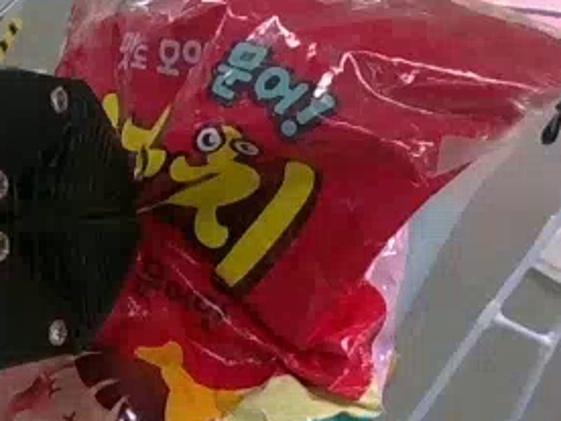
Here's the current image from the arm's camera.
Looking at this photo, what's the depth of the spot at pixel (555, 184)? -> about 1.60 meters
The spot at pixel (549, 198) is how far from the spot at pixel (537, 299)? -> about 0.22 meters
Taking depth into account, what's the distance between the spot at pixel (474, 379) and the spot at pixel (555, 184)? -> about 0.44 meters
Along the viewing direction, how far away is the spot at pixel (549, 198)? -> about 1.60 meters
How much more depth does the spot at pixel (446, 224) have than the spot at pixel (537, 299)? -> about 0.32 meters
Depth to the spot at pixel (474, 379), please. -> about 1.57 meters
